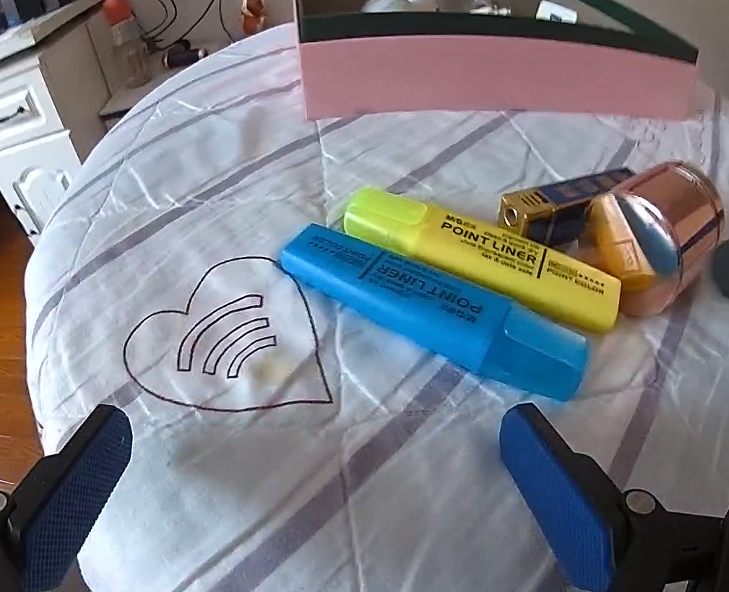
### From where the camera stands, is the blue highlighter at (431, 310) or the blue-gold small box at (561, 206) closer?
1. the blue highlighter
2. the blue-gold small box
1. the blue highlighter

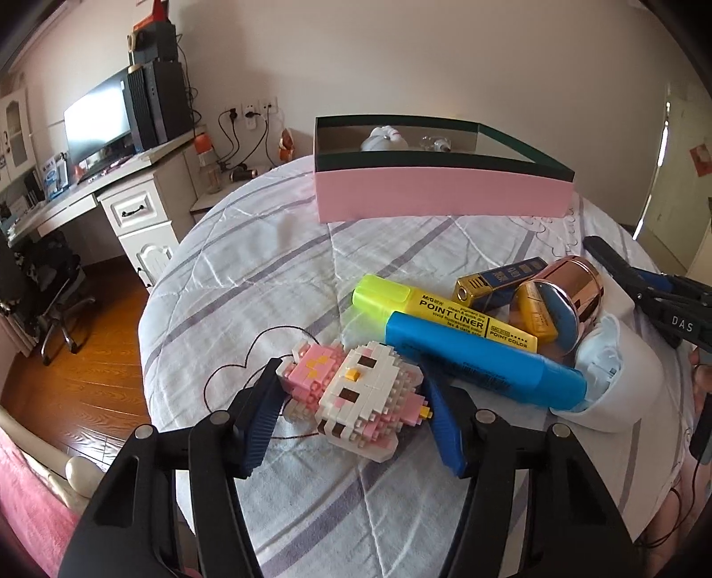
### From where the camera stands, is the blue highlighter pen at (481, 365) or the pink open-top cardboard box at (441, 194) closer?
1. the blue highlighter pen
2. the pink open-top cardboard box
1. the blue highlighter pen

